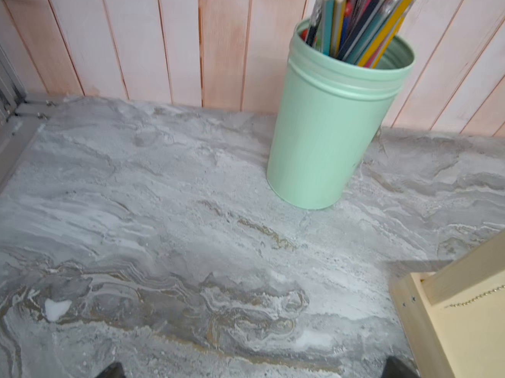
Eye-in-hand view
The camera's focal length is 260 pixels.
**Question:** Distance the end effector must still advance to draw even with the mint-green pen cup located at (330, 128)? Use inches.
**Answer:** 7.0 in ahead.

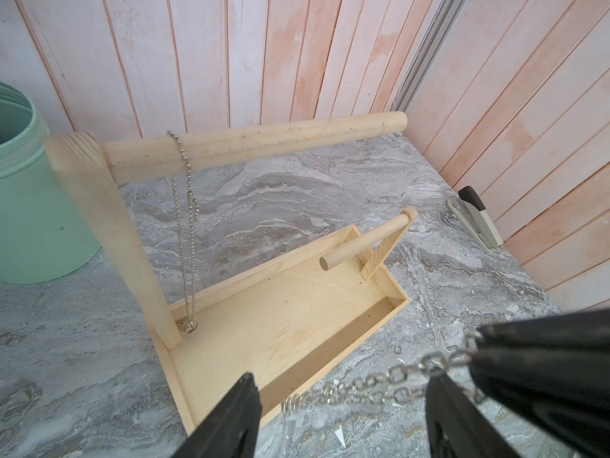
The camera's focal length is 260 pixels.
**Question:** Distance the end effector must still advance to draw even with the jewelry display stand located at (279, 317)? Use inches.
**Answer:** 7.7 in ahead.

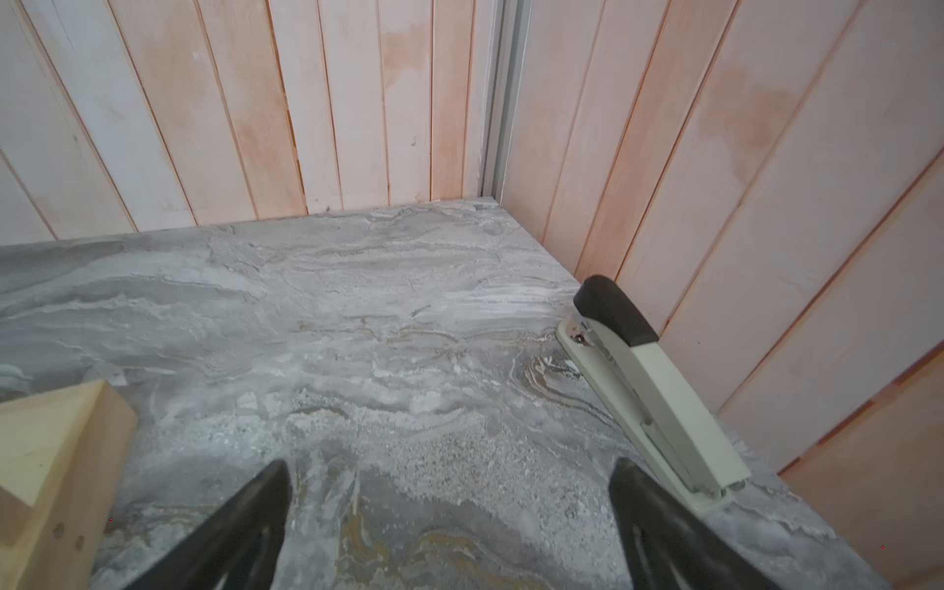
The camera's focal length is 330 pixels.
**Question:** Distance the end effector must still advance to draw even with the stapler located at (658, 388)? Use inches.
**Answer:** 3.9 in ahead.

